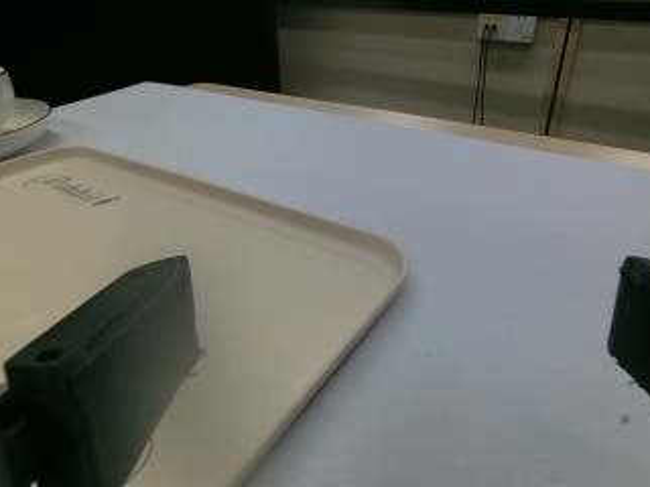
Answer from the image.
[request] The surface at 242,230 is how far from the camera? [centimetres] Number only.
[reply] 30.6
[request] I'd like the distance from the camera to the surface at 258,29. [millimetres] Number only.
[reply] 1461
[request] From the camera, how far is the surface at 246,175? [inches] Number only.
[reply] 15.3
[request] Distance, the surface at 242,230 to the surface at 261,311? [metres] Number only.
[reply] 0.085
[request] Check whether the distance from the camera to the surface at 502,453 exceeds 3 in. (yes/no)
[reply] Yes.
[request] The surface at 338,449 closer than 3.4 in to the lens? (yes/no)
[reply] No.
